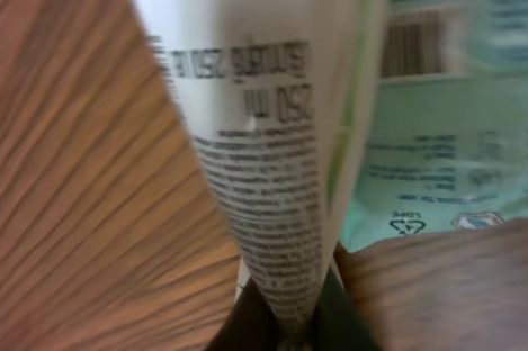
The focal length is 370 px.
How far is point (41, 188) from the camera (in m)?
0.161
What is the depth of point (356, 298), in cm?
13.8
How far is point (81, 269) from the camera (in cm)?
17.2
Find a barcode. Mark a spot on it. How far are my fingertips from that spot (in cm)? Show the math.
Where the fingertips would meet: at (293, 281), depth ≈ 9.5 cm
Barcode: at (415, 52), depth ≈ 9.9 cm
Forward = object depth - fingertip depth = 9.9 - 9.5 = 0.4 cm
Right of the fingertips ≈ 3.3 cm
Down from the fingertips ≈ -6.0 cm
Distance = sqrt(forward^2 + right^2 + down^2) = sqrt(0.4^2 + 3.3^2 + (-6.0)^2) = 6.9 cm
